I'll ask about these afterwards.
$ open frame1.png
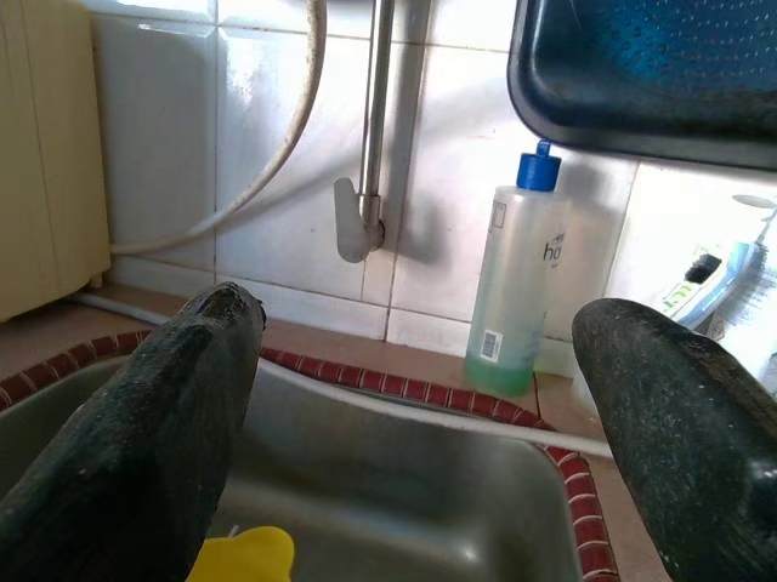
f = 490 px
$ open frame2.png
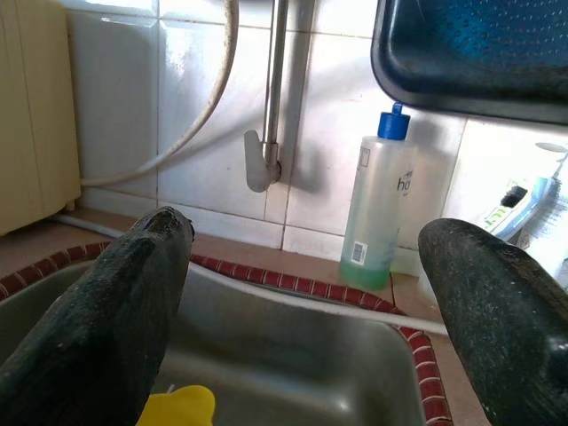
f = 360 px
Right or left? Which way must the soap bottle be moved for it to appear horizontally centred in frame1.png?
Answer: Left.
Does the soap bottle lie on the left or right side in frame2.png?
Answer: Right.
